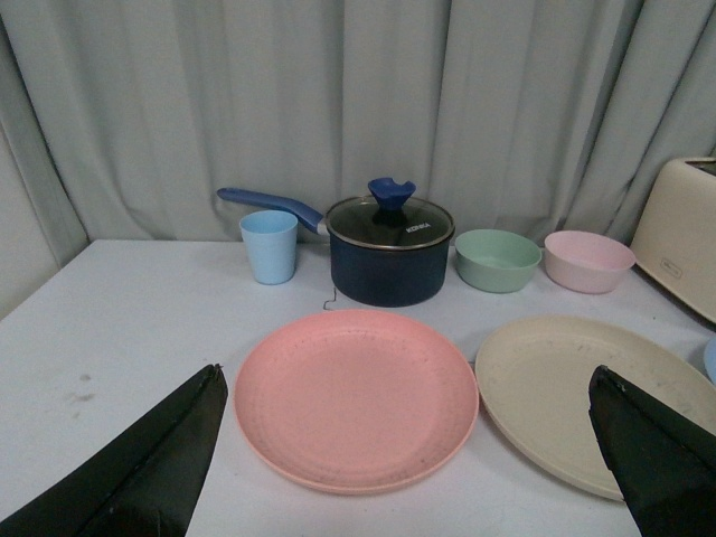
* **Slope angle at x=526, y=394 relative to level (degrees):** 2°
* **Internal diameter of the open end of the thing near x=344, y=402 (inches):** 9 in
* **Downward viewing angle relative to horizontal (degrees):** 30°
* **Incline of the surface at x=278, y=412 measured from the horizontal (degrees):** 3°
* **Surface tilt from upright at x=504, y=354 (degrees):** 59°
